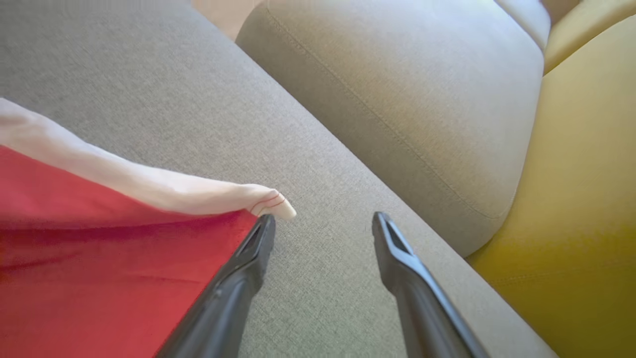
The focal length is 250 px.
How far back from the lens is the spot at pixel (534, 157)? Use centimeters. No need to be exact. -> 40 centimeters
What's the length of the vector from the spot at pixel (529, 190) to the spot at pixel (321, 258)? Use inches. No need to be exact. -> 15 inches
